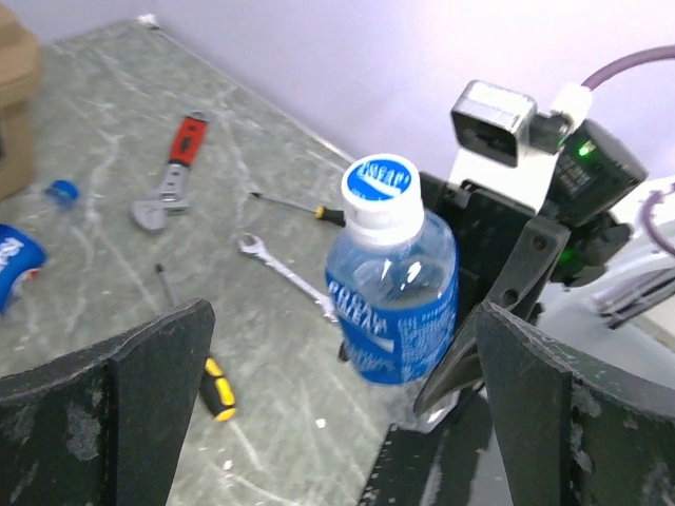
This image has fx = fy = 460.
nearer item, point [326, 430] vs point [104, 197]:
point [326, 430]
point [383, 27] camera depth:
69 cm
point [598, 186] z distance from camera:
29 cm
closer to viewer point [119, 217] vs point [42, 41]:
point [119, 217]
